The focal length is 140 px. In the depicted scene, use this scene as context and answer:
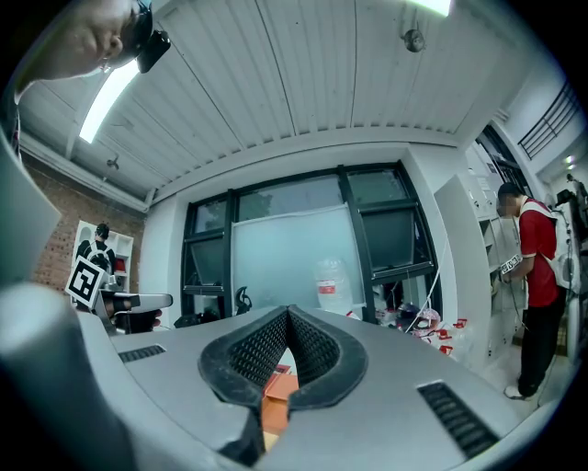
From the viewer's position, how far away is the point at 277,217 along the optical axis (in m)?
1.776

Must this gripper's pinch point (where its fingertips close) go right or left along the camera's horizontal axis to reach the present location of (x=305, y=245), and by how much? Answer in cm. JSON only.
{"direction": "right", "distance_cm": 16.1}

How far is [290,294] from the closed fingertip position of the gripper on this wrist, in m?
1.546

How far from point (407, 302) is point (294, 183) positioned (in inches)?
88.96

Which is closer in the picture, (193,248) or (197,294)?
(197,294)

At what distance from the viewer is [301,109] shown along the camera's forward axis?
3.900 ft

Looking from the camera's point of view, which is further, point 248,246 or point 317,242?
point 248,246

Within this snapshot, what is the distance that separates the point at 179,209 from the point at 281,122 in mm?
2005

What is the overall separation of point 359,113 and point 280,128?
3.148ft

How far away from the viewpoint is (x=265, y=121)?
130.4cm

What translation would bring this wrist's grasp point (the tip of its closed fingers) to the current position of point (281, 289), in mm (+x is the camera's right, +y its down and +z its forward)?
(-118, 554, 1452)

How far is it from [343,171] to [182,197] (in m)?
2.498

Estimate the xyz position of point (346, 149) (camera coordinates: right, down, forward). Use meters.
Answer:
(0.660, -1.062, 1.464)

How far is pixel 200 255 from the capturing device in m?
1.905

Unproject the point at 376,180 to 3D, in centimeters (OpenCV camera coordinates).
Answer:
(115.4, -77.6, 167.3)

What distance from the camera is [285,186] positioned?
6.236 feet

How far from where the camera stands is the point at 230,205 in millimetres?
1862

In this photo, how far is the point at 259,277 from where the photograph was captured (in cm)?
163.3

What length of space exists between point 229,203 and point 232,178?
0.367 m

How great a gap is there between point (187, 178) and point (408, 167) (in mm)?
3227

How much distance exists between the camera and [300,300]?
149.6 centimetres

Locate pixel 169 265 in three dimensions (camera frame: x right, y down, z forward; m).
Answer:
(-1.760, 0.405, 1.594)

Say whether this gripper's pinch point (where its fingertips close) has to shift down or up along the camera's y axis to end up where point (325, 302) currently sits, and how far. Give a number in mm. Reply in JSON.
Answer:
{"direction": "down", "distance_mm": 421}

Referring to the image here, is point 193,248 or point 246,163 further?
point 193,248

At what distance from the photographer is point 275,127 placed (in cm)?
139.1
